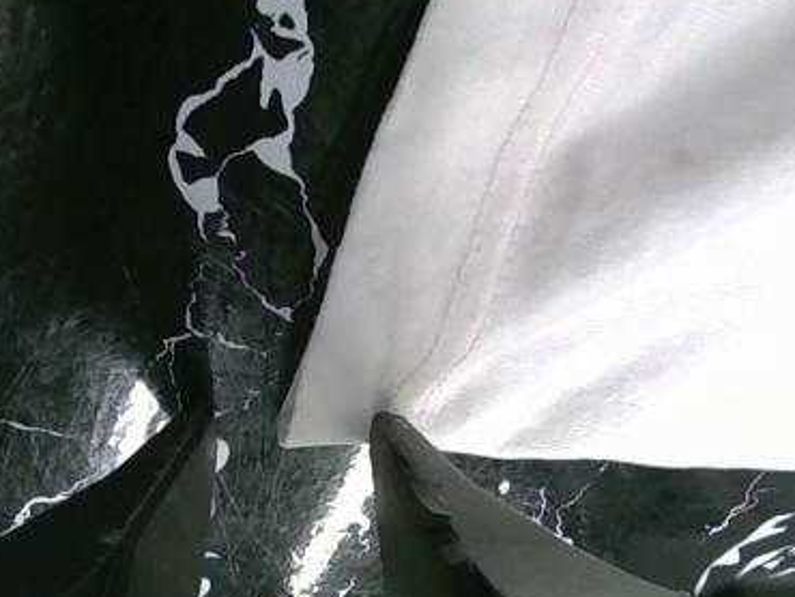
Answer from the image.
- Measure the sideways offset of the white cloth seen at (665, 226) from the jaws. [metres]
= 0.061 right
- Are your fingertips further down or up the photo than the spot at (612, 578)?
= up
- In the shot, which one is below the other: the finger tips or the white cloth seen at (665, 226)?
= the finger tips
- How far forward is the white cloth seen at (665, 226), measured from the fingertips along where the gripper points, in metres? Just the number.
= 0.018
